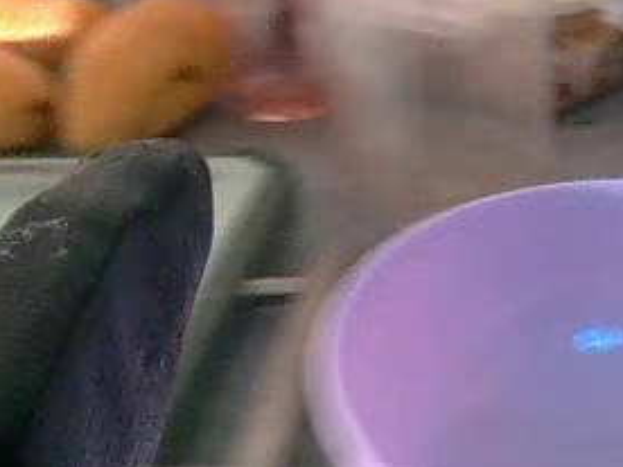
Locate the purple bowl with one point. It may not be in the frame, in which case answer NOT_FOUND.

column 592, row 389

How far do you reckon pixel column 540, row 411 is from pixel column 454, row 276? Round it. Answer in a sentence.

A straight line from pixel column 540, row 411 to pixel column 454, row 276 would be 4 cm long.

